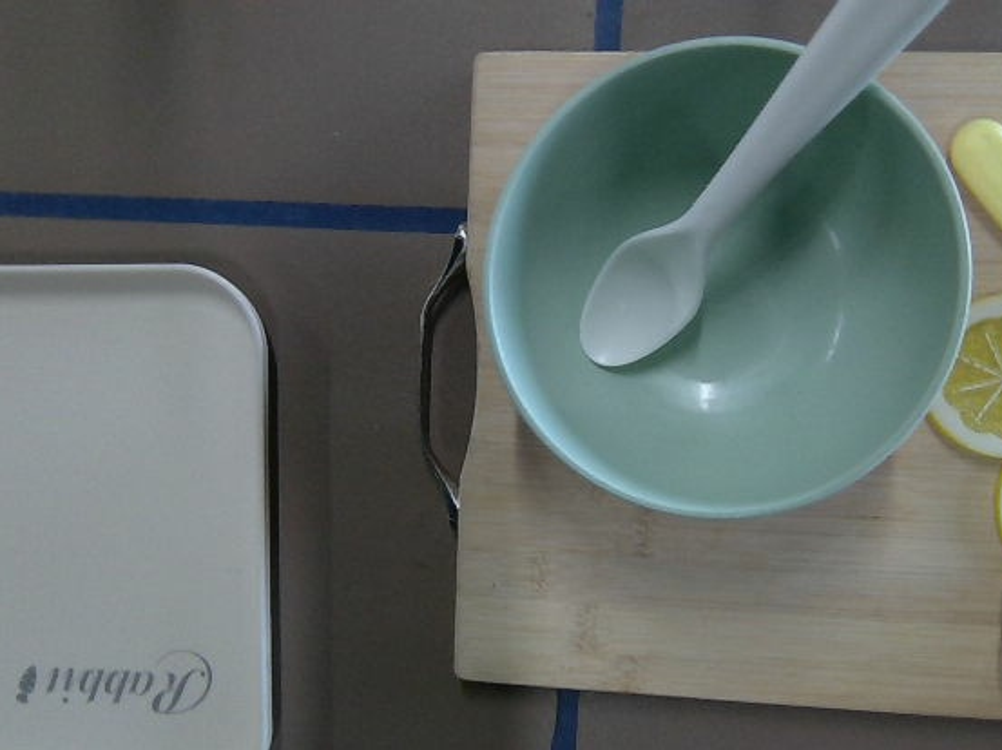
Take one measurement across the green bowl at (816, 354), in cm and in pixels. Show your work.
Real span ~ 13.5 cm
Opposite edges: (511, 177), (940, 382)
Span in pixels = sqrt((940 - 511)**2 + (382 - 177)**2) = 475 px
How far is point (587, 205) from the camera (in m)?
0.27
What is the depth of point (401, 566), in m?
0.34
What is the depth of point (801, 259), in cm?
28.0
